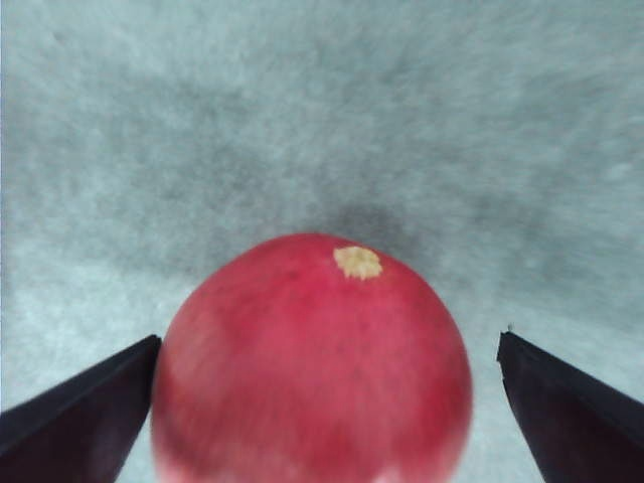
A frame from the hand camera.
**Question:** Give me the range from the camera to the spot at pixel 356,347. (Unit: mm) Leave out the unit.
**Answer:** 87

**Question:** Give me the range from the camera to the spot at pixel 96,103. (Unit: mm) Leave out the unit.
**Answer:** 145

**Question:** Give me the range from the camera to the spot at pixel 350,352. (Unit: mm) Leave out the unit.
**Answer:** 86

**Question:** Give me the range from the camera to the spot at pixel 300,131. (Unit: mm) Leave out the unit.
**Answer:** 141

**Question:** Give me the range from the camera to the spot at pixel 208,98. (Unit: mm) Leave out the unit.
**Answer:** 141

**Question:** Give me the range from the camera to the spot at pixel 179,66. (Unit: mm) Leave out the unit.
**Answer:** 140

